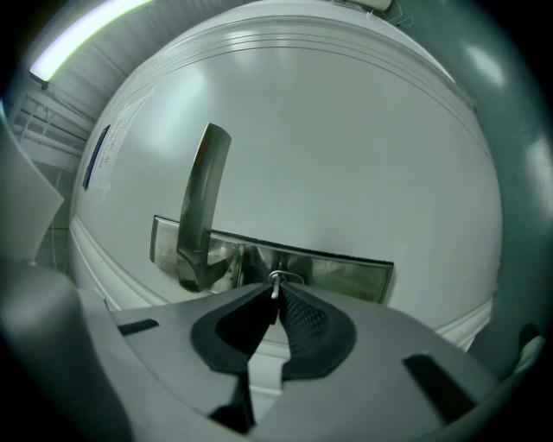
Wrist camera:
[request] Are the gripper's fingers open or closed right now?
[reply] The gripper looks closed, with its fingertips meeting or nearly meeting.
[request] is the spot at (314, 110) behind the lock plate at (346, 271) depth-wise
Return a boolean.
[reply] true
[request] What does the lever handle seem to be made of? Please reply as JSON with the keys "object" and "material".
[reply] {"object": "lever handle", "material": "metal"}
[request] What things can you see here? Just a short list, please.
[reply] Door, lever handle, metal plate, gripper, ceiling light, paper sheet
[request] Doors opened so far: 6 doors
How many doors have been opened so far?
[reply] So far, 6 doors have been opened.
